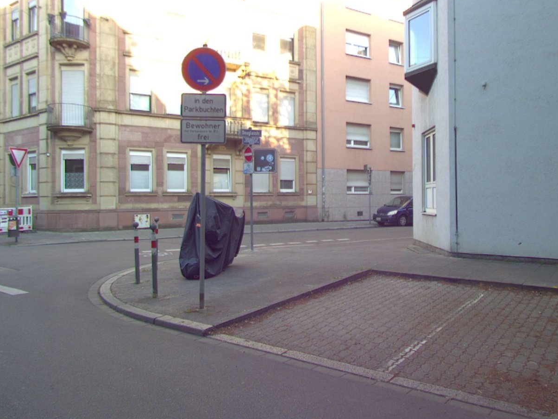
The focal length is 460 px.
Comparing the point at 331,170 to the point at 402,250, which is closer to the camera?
the point at 402,250

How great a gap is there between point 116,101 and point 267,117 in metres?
7.73

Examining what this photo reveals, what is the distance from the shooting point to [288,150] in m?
25.1

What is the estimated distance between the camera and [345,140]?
2691 cm

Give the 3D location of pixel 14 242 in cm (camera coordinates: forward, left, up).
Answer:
(1737, 962, -114)

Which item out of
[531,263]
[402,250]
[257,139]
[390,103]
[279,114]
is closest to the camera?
[531,263]

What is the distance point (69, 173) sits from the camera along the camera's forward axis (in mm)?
23707

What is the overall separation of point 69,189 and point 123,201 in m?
4.73

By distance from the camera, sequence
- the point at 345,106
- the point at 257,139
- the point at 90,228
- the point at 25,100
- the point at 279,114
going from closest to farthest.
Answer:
the point at 257,139 → the point at 90,228 → the point at 25,100 → the point at 279,114 → the point at 345,106

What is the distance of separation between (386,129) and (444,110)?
61.8 feet

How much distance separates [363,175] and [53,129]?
55.4 ft

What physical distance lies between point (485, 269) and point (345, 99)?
1998 cm

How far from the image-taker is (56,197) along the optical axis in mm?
19919

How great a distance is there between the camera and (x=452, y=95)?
9.79m

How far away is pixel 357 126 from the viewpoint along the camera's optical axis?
1094 inches

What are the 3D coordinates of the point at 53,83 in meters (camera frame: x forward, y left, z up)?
(20.09, 9.69, 5.28)

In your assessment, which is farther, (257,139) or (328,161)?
(328,161)

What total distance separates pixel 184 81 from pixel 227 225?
3616mm

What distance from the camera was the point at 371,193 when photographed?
84.0 ft

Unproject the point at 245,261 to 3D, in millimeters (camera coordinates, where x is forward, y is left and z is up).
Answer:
(10835, 770, -1171)

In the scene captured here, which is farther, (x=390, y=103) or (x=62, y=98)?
(x=390, y=103)

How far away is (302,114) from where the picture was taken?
2551 cm

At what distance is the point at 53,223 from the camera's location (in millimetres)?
19957
